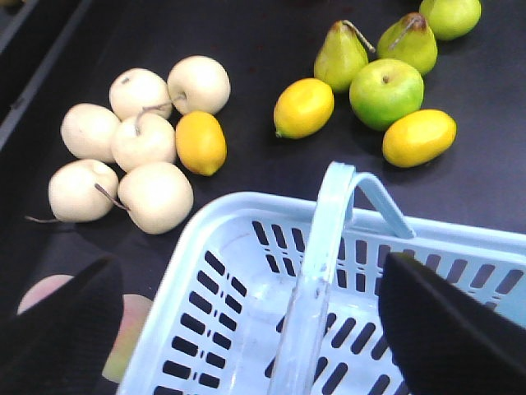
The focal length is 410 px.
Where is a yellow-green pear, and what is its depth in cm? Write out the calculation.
Pixel: (408, 41)
Endpoints: (386, 30), (437, 51)
Size in the image = √((437 − 386)² + (51 − 30)²) = 55 px
Real size ≈ 6.6 cm
Depth = focal length × real size ÷ size in the image = 410 × 6.6 ÷ 55 = 49.2 cm
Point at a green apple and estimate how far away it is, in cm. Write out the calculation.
Pixel: (386, 90)
Endpoints: (369, 64), (402, 116)
Size in the image = √((402 − 369)² + (116 − 64)²) = 62 px
Real size ≈ 7.4 cm
Depth = focal length × real size ÷ size in the image = 410 × 7.4 ÷ 62 = 48.9 cm
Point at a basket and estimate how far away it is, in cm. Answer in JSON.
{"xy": [258, 257], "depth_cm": 38.7}
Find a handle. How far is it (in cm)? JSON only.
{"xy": [304, 325], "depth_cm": 16.5}
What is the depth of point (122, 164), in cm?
50.4
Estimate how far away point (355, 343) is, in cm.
38.6
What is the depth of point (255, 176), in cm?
51.3
